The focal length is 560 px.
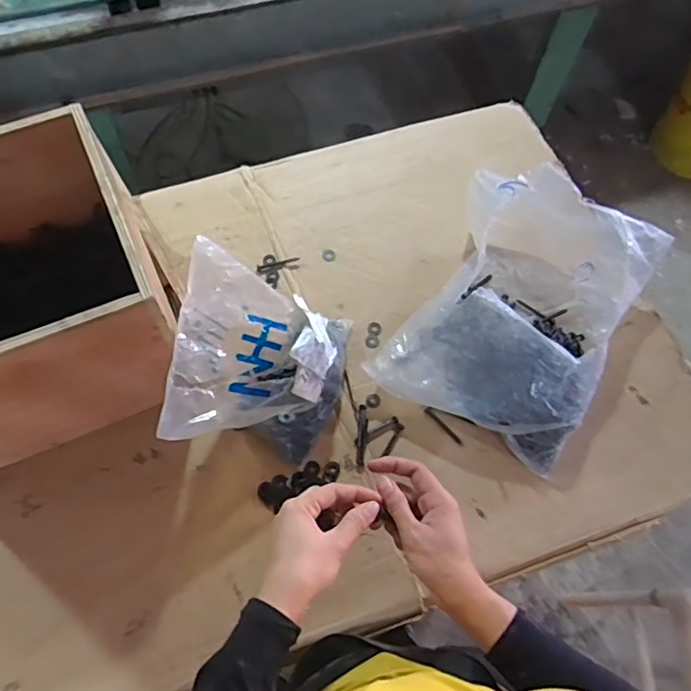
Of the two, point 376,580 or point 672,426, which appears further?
point 672,426

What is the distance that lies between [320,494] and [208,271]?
0.274 m

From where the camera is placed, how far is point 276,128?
204.2 centimetres

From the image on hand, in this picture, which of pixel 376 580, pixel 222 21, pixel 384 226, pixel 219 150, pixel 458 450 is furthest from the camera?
pixel 219 150

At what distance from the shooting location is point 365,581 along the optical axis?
0.625m

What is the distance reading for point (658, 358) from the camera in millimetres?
731

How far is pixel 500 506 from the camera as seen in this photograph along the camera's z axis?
2.181ft

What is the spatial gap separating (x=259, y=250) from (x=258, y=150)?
1.331 m

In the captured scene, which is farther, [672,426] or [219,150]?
[219,150]

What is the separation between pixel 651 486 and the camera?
0.679 meters

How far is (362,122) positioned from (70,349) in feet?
6.044

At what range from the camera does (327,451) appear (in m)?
0.691

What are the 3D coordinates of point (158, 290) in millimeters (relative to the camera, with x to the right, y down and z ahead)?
(-259, -75, 768)

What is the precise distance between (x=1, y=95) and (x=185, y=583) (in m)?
1.210

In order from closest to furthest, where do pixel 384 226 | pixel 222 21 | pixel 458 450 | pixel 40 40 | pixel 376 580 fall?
pixel 376 580 < pixel 458 450 < pixel 384 226 < pixel 40 40 < pixel 222 21

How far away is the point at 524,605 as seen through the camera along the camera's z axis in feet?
4.401

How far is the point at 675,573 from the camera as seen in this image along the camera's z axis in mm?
1317

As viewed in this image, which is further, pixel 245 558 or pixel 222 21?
pixel 222 21

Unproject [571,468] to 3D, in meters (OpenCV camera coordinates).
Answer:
(0.277, 0.152, 0.687)

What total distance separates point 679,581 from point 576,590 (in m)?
0.238

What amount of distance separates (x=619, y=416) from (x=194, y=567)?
55.4 cm

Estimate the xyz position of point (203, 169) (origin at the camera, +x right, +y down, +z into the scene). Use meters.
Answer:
(-0.500, -0.611, 1.974)

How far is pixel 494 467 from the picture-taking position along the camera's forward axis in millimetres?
689
